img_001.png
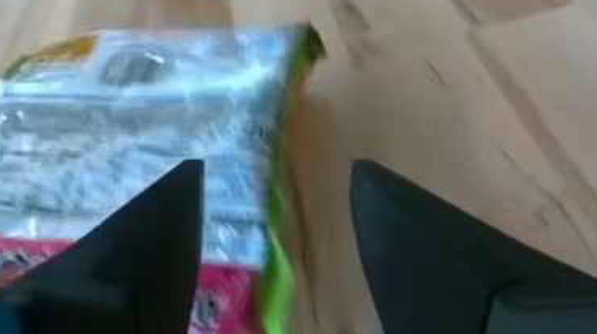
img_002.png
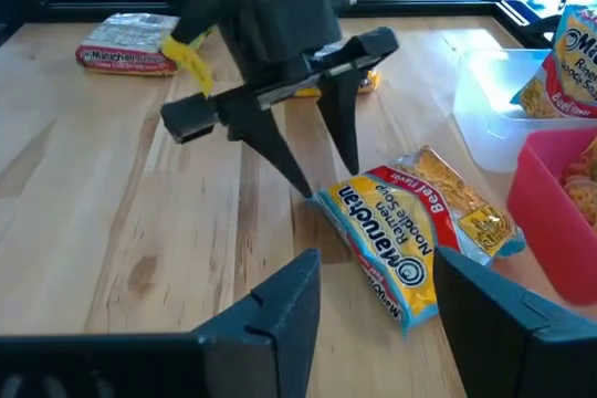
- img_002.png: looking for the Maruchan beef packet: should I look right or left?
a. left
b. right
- b
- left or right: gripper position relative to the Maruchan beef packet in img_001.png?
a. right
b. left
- a
